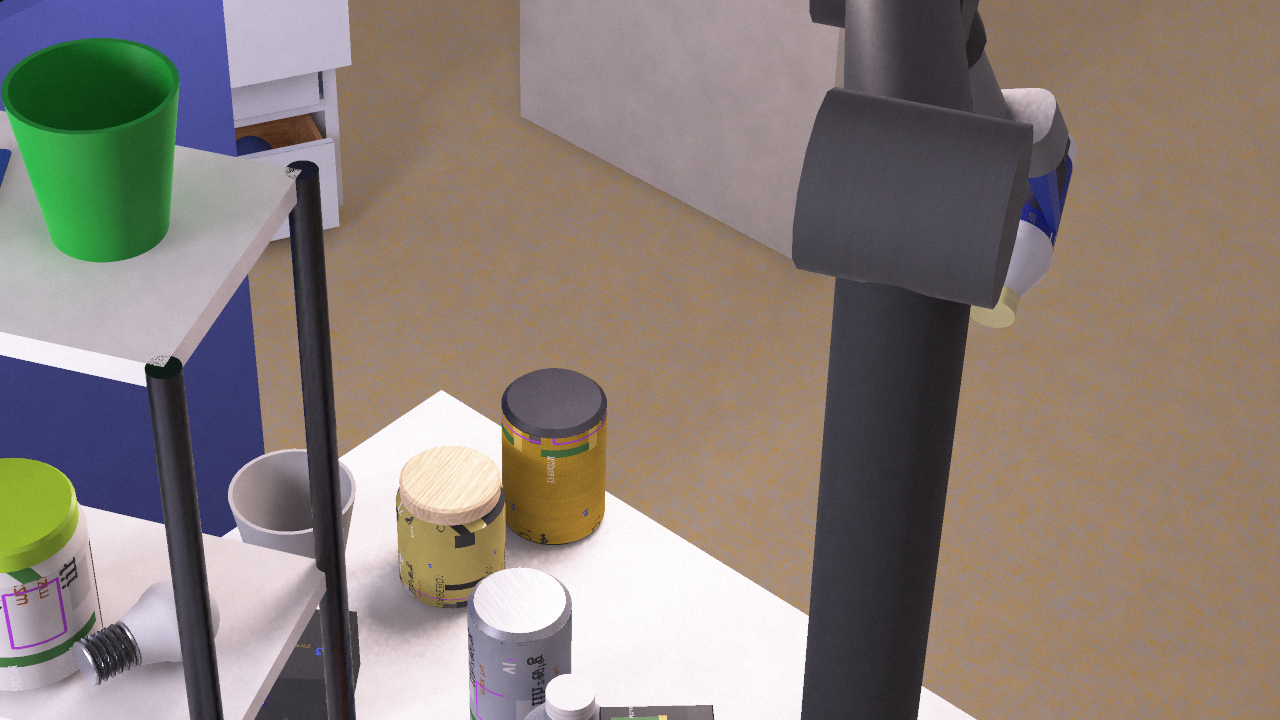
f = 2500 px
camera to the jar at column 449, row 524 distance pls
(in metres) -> I'd estimate 1.68 metres.
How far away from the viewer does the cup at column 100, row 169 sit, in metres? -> It's 1.10 metres away.
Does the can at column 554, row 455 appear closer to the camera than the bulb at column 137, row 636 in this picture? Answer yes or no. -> no
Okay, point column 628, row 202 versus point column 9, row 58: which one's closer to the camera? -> Pretty sure it's point column 9, row 58.
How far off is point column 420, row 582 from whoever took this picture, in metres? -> Close to 1.72 metres.
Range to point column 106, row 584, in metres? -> Close to 1.36 metres.
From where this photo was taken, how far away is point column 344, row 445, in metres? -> Its depth is about 2.95 metres.
